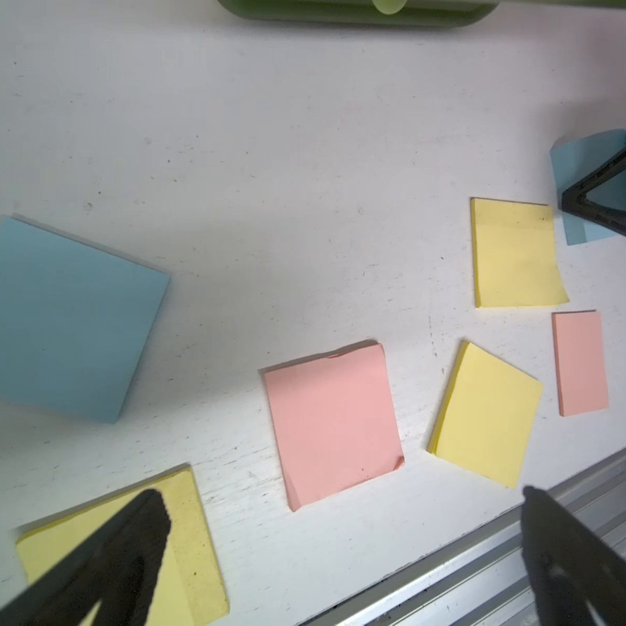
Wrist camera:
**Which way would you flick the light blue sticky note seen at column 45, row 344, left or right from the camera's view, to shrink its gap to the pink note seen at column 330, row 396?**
Right

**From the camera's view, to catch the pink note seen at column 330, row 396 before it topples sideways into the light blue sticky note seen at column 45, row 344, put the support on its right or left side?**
Left

